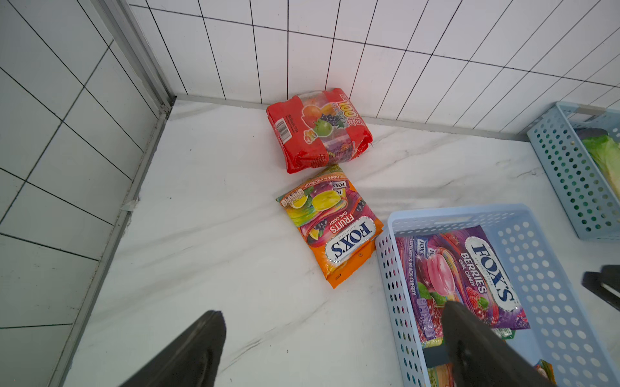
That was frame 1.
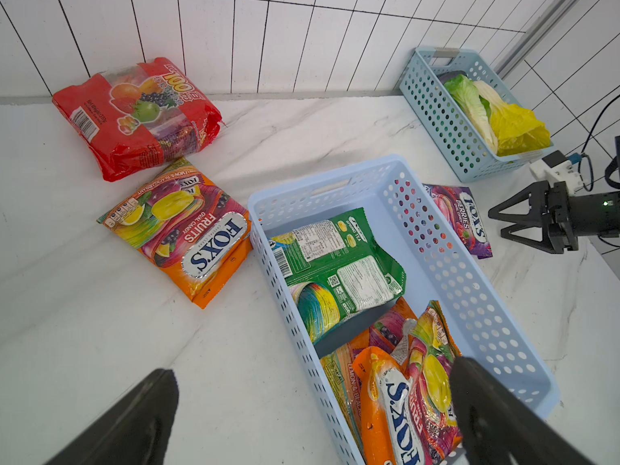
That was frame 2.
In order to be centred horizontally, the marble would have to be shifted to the right.
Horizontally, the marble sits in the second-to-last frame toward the left.
